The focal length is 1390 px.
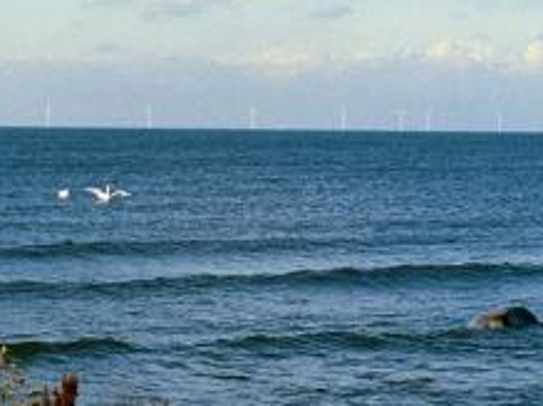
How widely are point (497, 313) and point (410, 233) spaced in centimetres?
2899

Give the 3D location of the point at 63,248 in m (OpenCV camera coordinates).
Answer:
(-8.13, 1.78, 55.08)

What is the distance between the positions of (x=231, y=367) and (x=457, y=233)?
3740 centimetres

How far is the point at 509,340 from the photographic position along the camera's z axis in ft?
111

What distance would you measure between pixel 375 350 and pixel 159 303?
9904 mm

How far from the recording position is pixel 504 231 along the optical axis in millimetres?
67038

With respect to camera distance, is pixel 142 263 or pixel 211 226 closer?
pixel 142 263

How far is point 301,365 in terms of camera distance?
97.9ft

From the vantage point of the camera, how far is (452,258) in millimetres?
54030

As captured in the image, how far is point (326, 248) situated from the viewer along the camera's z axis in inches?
2267

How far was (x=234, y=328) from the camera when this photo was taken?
35.1 metres

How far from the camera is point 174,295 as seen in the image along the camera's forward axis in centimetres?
4209

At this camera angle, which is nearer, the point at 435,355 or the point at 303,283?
the point at 435,355

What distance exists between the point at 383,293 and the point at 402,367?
1370cm

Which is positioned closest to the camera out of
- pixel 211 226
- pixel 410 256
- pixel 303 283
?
pixel 303 283

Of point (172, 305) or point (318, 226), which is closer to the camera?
point (172, 305)

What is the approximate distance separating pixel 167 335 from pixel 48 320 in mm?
4231

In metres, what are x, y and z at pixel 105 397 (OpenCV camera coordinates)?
(-3.01, 3.53, 25.74)

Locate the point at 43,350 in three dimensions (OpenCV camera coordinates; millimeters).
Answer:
(-5103, 3299, 31754)

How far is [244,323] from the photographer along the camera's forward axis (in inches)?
1419

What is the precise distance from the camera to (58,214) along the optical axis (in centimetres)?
7428

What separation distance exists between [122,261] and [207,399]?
2705 centimetres

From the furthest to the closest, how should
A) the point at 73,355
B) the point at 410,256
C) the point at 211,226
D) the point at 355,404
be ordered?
the point at 211,226, the point at 410,256, the point at 73,355, the point at 355,404
